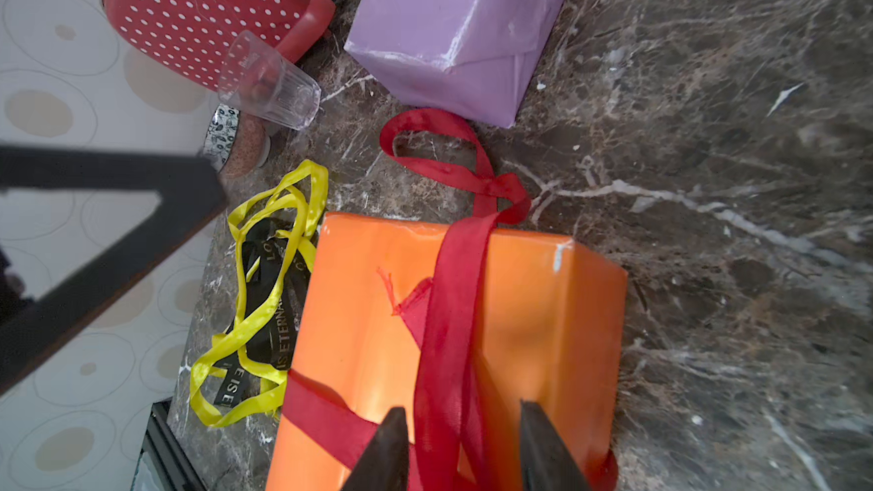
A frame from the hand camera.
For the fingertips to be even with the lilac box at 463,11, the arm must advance 6.6 in.
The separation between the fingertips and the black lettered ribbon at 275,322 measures 13.6 in.
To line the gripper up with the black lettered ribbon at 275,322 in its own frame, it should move 8.2 in left and 6.4 in down.
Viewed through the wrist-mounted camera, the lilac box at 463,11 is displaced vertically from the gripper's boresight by 4.2 in up.
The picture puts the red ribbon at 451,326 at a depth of 4.5 in.
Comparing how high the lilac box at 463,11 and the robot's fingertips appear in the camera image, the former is higher.
